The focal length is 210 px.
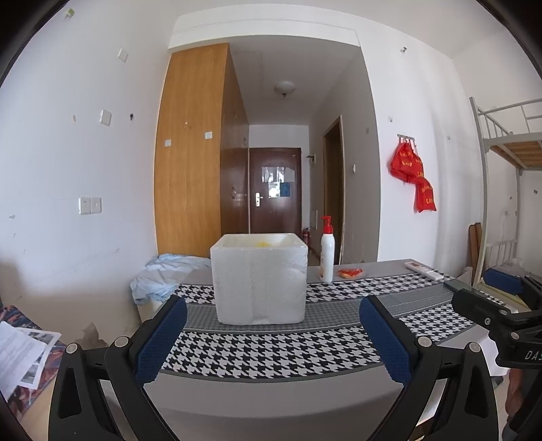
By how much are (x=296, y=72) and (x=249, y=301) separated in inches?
101.09

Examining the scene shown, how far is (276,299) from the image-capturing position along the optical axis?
38.0 cm

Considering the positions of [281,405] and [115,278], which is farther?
[115,278]

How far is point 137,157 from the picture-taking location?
47.31 inches

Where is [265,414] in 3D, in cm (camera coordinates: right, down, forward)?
(-0.8, 21.5, 18.4)

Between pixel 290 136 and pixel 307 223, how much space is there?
1766 mm

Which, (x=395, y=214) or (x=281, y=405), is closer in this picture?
(x=281, y=405)

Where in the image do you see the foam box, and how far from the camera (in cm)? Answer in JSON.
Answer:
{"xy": [259, 278], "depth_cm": 37.1}

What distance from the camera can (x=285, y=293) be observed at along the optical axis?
380mm

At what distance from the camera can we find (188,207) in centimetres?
154.0

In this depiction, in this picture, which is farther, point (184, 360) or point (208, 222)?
point (208, 222)

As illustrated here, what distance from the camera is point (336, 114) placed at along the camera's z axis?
2.216 m

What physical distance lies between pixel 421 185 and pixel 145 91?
2352mm

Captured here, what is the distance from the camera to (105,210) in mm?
925

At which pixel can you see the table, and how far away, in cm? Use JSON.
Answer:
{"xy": [271, 390], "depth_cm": 22.5}

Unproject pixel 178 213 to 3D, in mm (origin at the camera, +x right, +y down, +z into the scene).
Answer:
(-749, -180, 1545)

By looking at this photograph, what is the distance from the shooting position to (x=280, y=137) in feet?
12.500

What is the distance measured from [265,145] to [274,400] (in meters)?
4.137

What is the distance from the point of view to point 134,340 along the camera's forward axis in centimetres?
6.4
